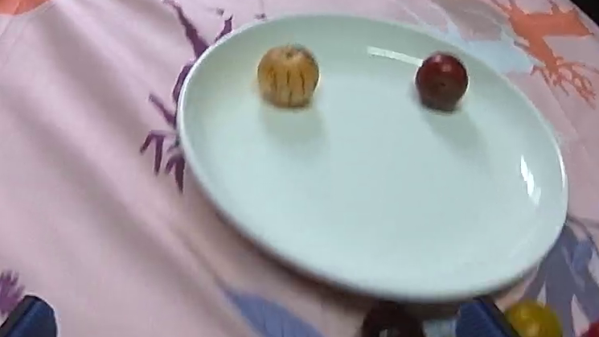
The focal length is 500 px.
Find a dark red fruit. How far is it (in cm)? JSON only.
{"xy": [442, 80], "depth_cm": 33.6}
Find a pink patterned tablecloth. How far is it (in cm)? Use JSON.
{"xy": [13, 162], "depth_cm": 29.0}
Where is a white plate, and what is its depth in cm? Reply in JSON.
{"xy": [383, 243], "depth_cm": 26.5}
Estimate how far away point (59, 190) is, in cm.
27.8
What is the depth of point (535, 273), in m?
0.26
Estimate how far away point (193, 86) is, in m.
0.31
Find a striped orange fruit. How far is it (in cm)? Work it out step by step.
Location: (287, 76)
Edge pixels: (256, 77), (319, 77)
Span in pixels = 319 - 256 = 63 px
True span ≈ 4.2 cm
Distance = focal length × true span / span in pixels = 500 × 4.2 / 63 = 33.3 cm
